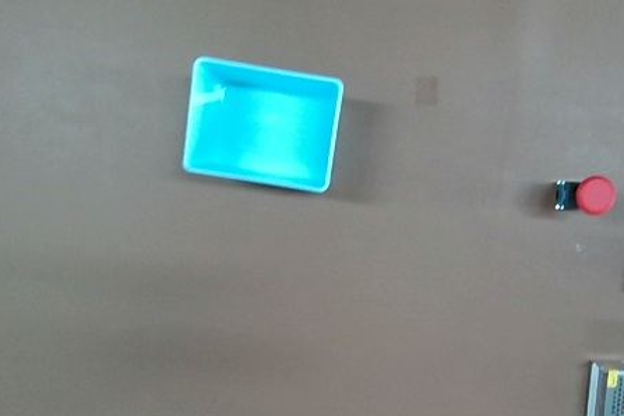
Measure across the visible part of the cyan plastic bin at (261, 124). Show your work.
Actual size ≈ 15.1 cm
Opposite edges: (188, 113), (335, 136)
Apparent size = √((335 − 188)² + (136 − 113)²) = 149 px
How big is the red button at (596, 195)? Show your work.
Actual size ≈ 4.0 cm
Opposite edges: (575, 195), (614, 195)
Apparent size = 614 − 575 = 39 px
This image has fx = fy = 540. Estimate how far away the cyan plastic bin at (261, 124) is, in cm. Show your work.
Depth = focal length × actual size / apparent size = 540 × 15.1 / 149 = 54.7 cm
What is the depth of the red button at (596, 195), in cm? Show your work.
Depth = focal length × actual size / apparent size = 540 × 4.0 / 39 = 55.4 cm
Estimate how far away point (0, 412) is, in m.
0.629
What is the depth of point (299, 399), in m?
0.629
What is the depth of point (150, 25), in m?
0.568
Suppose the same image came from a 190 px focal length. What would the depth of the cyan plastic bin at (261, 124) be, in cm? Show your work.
Depth = focal length × actual size / apparent size = 190 × 15.1 / 149 = 19.3 cm
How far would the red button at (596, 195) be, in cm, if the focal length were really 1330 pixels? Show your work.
Depth = focal length × actual size / apparent size = 1330 × 4.0 / 39 = 136.4 cm
